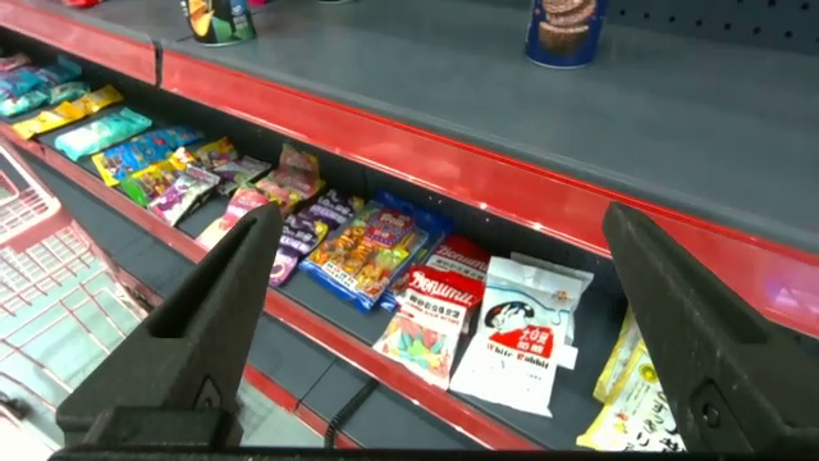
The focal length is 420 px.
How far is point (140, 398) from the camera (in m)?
0.066
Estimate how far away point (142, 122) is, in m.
1.123
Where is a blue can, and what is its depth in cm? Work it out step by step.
Pixel: (567, 19)
Endpoints: (530, 25), (599, 37)
Size in pixels = √((599 − 530)² + (37 − 25)²) = 70 px
Physical size ≈ 6.1 cm
Depth = focal length × physical size / size in pixels = 420 × 6.1 / 70 = 36.6 cm
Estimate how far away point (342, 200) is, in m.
0.872
